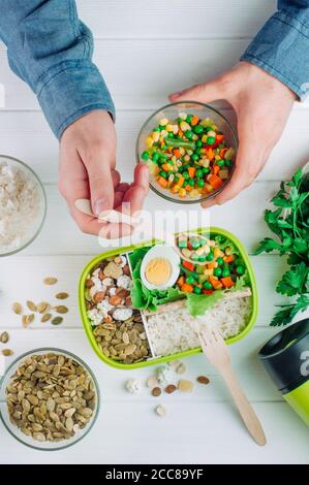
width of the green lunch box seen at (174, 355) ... 13.4 centimeters
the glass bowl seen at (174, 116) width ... 10.9 centimeters
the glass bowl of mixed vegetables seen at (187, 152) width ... 11.1 centimeters
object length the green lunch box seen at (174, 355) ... 19.6 centimeters
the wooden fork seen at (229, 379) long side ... 15.2 centimeters
